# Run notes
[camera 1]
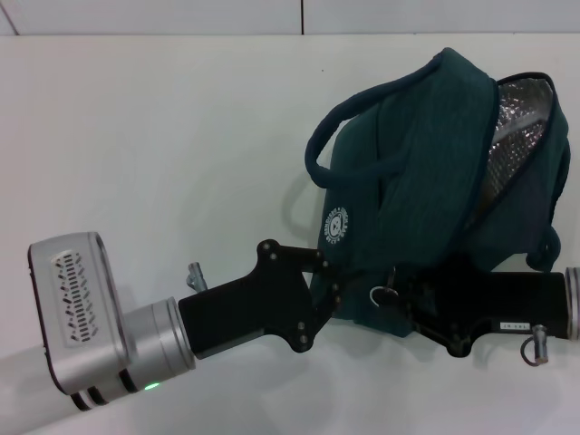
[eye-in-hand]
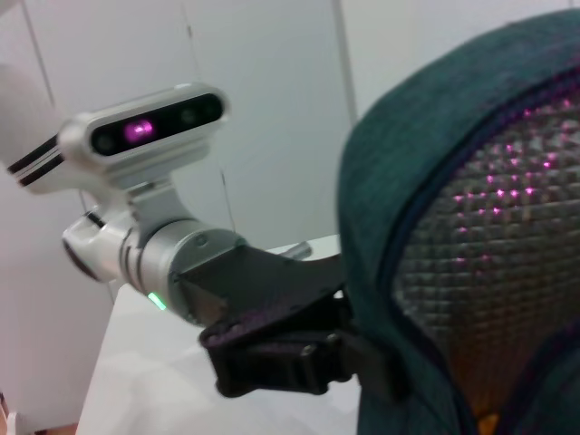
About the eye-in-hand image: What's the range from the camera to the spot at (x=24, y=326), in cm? about 156 centimeters
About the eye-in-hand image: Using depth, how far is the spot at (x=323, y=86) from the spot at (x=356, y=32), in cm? about 17 centimeters
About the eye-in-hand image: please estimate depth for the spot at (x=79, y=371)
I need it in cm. about 162 centimeters
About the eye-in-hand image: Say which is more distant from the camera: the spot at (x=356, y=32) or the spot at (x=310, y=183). the spot at (x=310, y=183)
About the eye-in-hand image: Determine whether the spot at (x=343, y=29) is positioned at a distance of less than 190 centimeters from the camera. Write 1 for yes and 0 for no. 1
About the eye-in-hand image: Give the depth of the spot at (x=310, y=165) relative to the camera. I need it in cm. about 138 centimeters
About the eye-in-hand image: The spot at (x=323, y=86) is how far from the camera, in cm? about 132 centimeters
